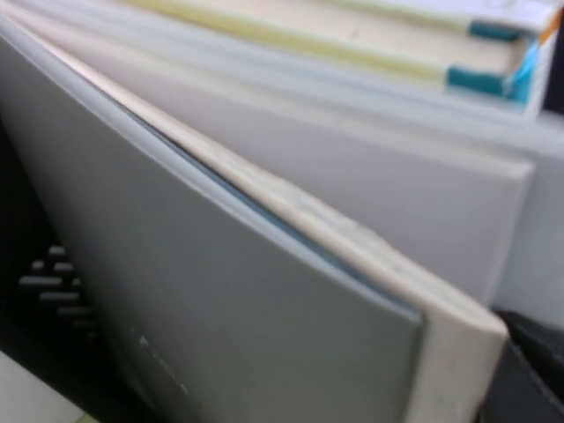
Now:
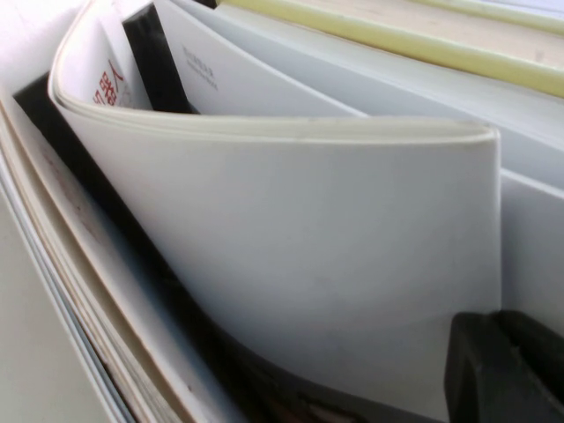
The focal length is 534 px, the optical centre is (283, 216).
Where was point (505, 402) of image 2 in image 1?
on the gripper
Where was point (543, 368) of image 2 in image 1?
on the gripper
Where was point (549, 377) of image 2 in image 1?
on the gripper
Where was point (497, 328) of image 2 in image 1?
on the gripper
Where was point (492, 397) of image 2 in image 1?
on the gripper
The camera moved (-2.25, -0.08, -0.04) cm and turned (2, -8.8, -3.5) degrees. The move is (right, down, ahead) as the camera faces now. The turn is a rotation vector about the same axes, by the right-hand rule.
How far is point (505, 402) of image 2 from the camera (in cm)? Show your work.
Match in image 1: it moves with the camera, so can't triangulate
Depth ≈ 7.9 cm
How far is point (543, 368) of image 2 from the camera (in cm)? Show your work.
Match in image 1: it moves with the camera, so can't triangulate
Depth ≈ 9.0 cm
